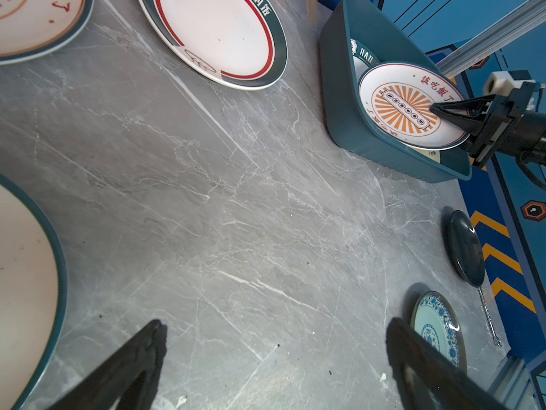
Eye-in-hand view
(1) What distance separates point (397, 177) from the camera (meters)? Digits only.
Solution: 0.431
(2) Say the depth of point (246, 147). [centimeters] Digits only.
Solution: 26.1
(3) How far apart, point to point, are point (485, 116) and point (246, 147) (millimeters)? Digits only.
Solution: 338
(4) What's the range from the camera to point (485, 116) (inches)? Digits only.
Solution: 12.4
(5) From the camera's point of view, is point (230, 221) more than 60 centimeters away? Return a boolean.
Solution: false
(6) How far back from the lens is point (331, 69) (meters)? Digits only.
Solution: 0.331
